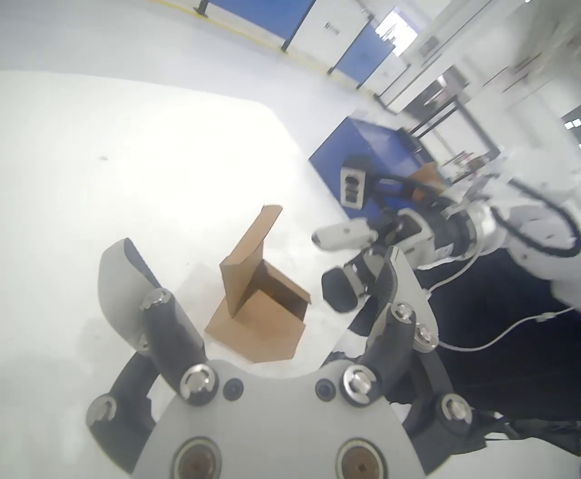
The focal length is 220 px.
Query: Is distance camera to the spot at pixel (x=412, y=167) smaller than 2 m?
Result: Yes
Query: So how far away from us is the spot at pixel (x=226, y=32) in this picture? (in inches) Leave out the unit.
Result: 99.2
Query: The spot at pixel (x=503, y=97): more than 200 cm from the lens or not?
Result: Yes
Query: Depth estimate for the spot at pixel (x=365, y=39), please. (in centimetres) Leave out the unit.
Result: 360.2
